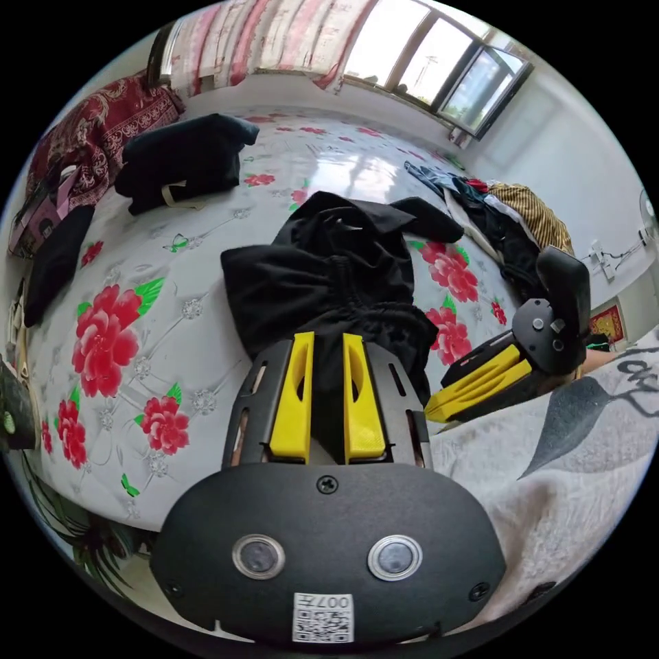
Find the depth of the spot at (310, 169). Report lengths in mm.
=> I'd say 445 mm.
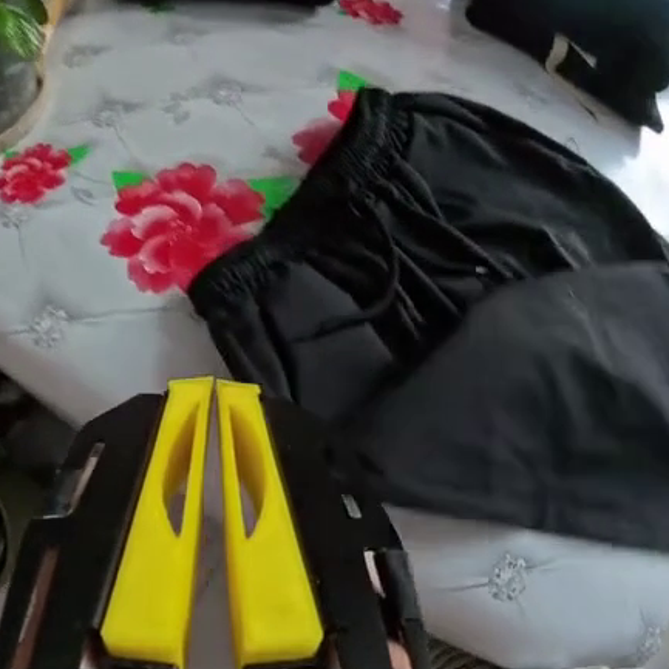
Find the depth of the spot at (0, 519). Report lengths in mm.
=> I'd say 577 mm.
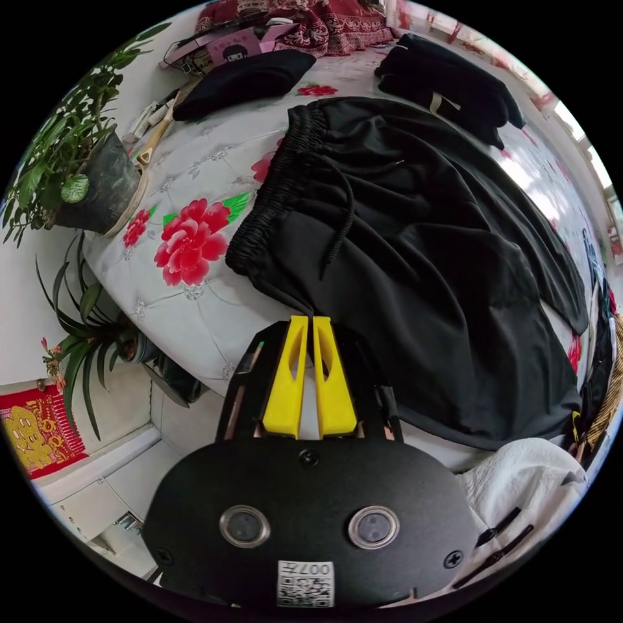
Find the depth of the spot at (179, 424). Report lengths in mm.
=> I'd say 1112 mm.
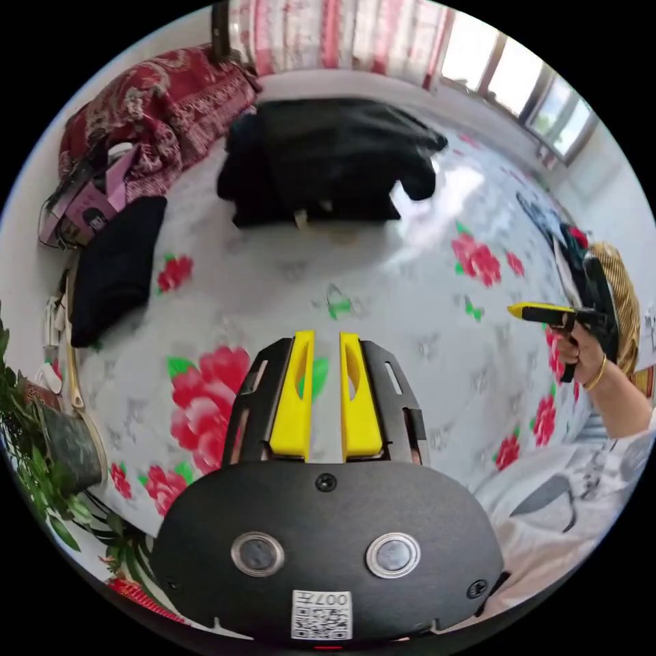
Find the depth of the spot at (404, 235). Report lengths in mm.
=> I'd say 315 mm.
